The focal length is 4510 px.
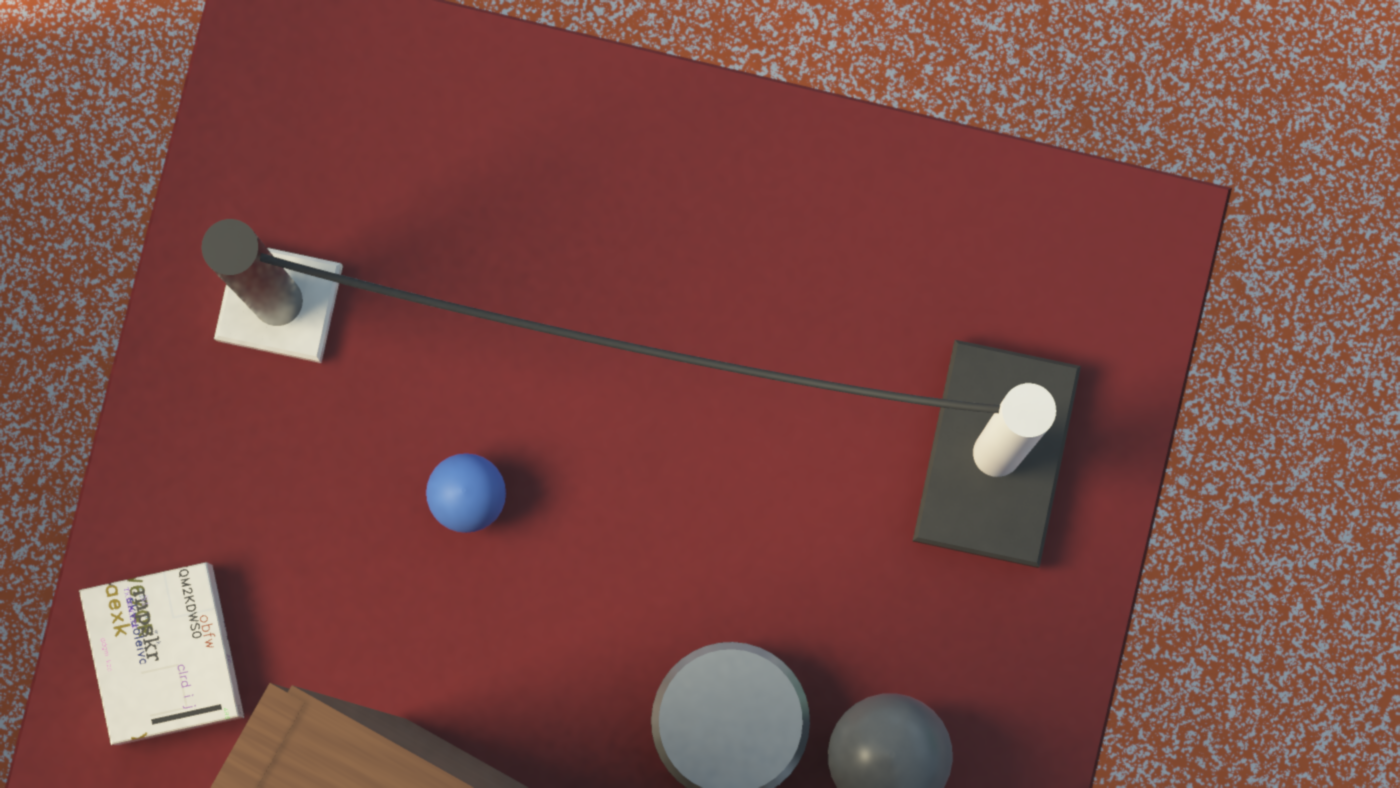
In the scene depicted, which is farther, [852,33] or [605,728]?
[852,33]

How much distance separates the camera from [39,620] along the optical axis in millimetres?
3291

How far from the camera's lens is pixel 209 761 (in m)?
2.453

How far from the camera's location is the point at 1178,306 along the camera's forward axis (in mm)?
2473

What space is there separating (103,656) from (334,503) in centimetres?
15.0

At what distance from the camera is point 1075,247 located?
247.6cm

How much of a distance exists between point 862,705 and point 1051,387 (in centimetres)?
20.5

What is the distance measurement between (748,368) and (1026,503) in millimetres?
230

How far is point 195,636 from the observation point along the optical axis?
2.431m

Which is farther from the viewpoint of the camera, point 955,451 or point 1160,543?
point 1160,543

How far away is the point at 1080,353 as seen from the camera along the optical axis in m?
2.470

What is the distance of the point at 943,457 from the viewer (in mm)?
2451

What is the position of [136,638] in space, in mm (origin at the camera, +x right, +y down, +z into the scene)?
(-303, 132, 2431)

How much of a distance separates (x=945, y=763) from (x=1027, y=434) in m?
0.276

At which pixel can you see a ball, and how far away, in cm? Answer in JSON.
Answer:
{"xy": [466, 493], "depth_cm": 242.3}

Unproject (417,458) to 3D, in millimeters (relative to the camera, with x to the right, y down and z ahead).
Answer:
(-154, 35, 2468)

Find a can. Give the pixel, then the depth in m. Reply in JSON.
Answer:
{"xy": [730, 718], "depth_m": 2.418}

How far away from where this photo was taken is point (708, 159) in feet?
8.142
